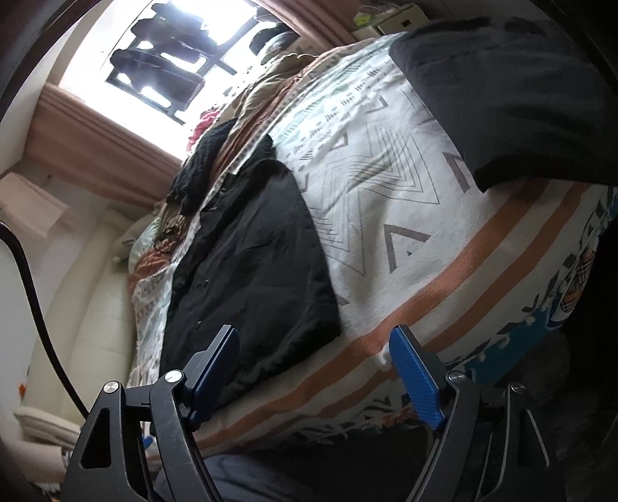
Prompt: Any blanket in view? True or false?
Response: True

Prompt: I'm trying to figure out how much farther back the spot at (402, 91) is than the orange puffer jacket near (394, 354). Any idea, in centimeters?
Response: Orange puffer jacket not visible

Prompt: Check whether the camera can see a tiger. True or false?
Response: False

